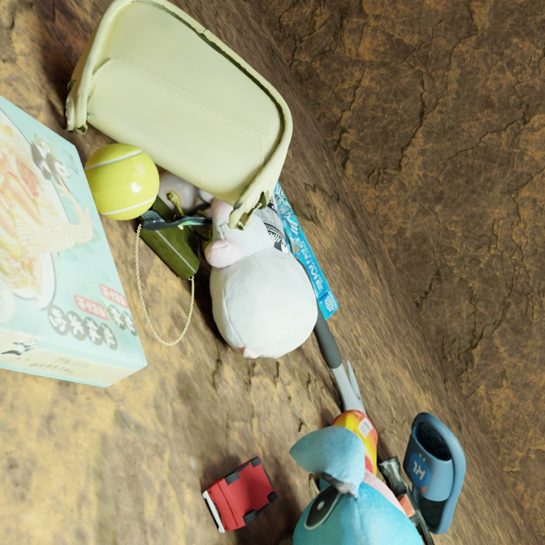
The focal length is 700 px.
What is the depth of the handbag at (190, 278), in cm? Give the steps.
Edge pixels: (142, 223), (155, 340)
Real span across the view ≈ 10.9 cm
Span in pixels = √((155 - 142)² + (340 - 223)²) = 118 px
Depth = focal length · real span / span in pixels = 700 · 10.9 / 118 = 64.7 cm
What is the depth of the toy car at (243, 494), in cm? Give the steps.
Edge pixels: (210, 511), (270, 481)
Real span across the view ≈ 5.4 cm
Span in pixels = √((270 - 210)² + (511 - 481)²) = 67 px
Depth = focal length · real span / span in pixels = 700 · 5.4 / 67 = 56.4 cm
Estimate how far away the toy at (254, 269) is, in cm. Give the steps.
Edge pixels: (227, 204), (248, 359)
Real span across the view ≈ 16.3 cm
Span in pixels = √((248 - 227)² + (359 - 204)²) = 156 px
Depth = focal length · real span / span in pixels = 700 · 16.3 / 156 = 73.1 cm
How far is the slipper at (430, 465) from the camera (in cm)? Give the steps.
Edge pixels: (421, 412), (442, 533)
Real span across the view ≈ 17.5 cm
Span in pixels = √((442 - 421)² + (533 - 412)²) = 123 px
Depth = focal length · real span / span in pixels = 700 · 17.5 / 123 = 99.6 cm
